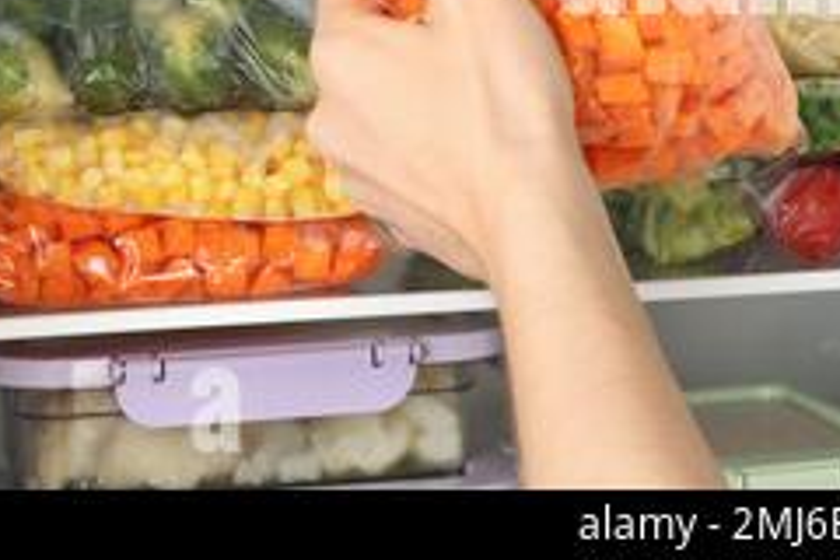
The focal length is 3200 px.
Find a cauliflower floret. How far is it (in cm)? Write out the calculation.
Position in the image: (162, 460)
Opposite edges: (103, 456), (236, 463)
Size in pixels = sqrt((236 - 103)**2 + (463 - 456)**2) = 133 px
Physical size ~ 4.9 cm
Distance = focal length * physical size / size in pixels = 3200 * 4.9 / 133 = 117.9 cm
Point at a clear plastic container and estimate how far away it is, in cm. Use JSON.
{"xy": [806, 442], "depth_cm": 129.7}
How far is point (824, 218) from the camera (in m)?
1.226
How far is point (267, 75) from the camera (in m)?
1.163
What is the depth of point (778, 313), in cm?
146.2
